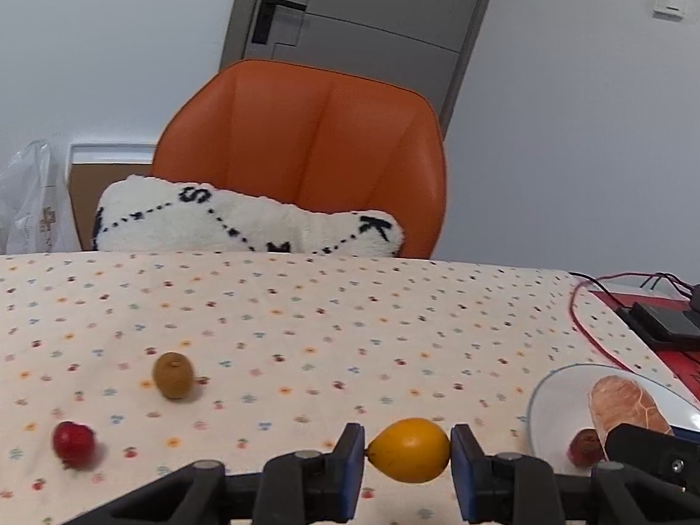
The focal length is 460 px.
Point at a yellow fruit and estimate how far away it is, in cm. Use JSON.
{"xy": [410, 450], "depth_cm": 14.8}
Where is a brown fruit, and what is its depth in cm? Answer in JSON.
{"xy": [172, 369], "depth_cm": 23.8}
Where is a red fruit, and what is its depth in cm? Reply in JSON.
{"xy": [72, 438], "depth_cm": 17.7}
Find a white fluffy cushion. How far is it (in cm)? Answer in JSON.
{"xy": [144, 214], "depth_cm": 56.7}
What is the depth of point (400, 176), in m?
0.680
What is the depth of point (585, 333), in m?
0.465
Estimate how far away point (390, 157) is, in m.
0.688
